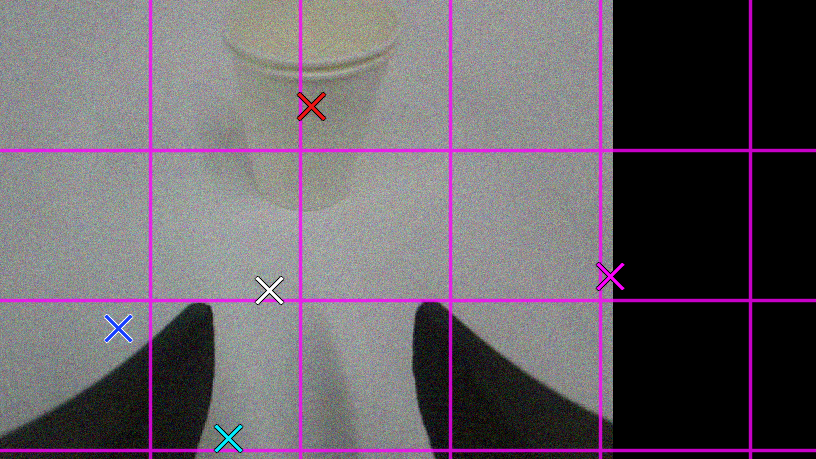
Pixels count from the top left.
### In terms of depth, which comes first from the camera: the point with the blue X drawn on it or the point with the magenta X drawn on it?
The point with the blue X drawn on it, I think.

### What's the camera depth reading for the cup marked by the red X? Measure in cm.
The depth is 17.5 cm.

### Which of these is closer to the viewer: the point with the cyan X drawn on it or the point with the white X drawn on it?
Going with the point with the cyan X drawn on it.

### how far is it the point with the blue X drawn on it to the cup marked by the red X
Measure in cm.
Just about 11.2 cm.

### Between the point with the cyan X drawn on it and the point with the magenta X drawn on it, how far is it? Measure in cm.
Approximately 17.9 cm.

